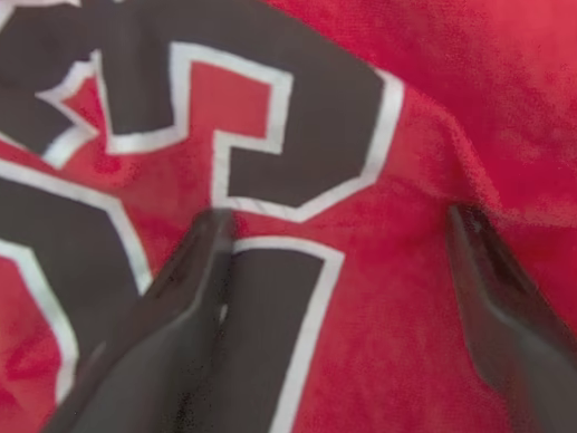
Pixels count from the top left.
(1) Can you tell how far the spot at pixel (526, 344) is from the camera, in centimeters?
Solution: 7.0 cm.
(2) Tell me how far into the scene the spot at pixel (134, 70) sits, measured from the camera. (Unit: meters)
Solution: 0.088 m.
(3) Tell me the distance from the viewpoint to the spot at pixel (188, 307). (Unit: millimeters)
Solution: 80 mm.
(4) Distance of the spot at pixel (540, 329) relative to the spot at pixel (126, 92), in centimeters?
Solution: 7.1 cm.
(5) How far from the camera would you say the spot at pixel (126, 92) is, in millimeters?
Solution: 88 mm.
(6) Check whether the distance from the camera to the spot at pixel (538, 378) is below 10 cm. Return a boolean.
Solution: True
